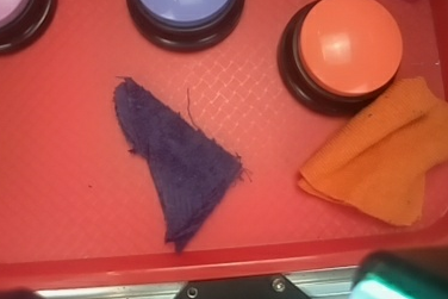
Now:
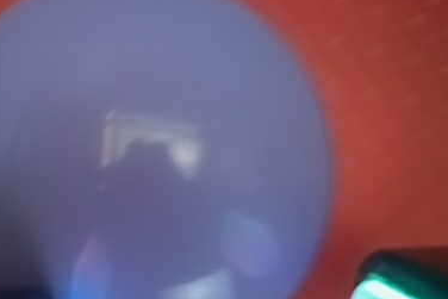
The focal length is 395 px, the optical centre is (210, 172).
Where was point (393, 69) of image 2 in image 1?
out of view
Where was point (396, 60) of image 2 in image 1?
out of view
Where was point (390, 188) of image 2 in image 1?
out of view
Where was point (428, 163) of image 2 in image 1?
out of view
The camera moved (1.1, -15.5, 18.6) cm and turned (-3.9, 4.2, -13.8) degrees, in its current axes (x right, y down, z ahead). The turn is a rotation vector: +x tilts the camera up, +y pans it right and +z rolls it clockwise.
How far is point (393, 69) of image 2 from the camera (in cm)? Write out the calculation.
Same point in image 1: out of view, so can't triangulate
Depth ≈ 11.0 cm
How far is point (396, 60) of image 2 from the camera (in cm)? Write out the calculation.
Same point in image 1: out of view, so can't triangulate
Depth ≈ 11.0 cm
